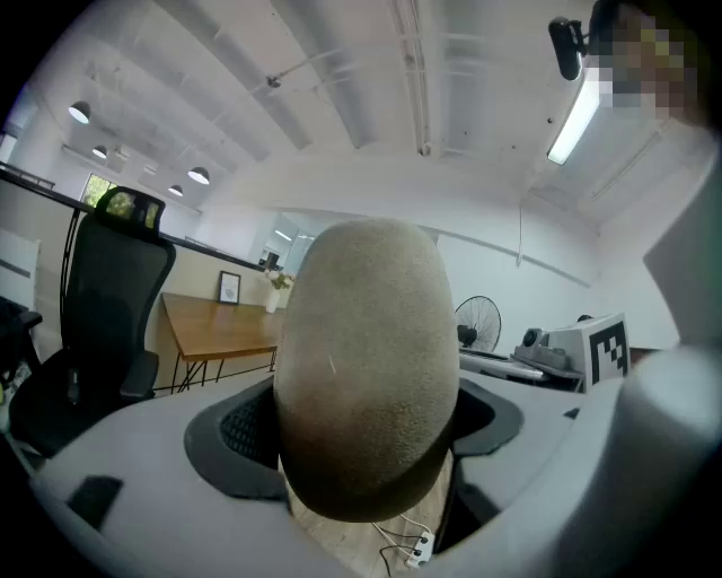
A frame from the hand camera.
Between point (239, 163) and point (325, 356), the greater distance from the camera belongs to point (239, 163).
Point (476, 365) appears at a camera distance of 10.2 cm.
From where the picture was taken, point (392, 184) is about 220.5 cm away.
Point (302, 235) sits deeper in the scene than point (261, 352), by 418.3 cm.
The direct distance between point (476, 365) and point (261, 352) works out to 71.0 cm.
